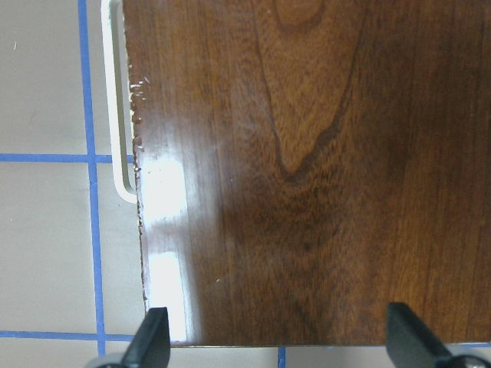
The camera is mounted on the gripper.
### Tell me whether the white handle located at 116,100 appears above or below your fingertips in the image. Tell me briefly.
In the image, the white handle located at 116,100 is above the fingertips.

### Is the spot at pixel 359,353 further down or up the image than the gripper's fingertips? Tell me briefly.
The spot at pixel 359,353 is further down in the image.

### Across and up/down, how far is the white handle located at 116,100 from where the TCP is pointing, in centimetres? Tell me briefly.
11.7cm to the left and 11.0cm up should do it.

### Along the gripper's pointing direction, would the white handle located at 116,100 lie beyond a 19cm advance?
no

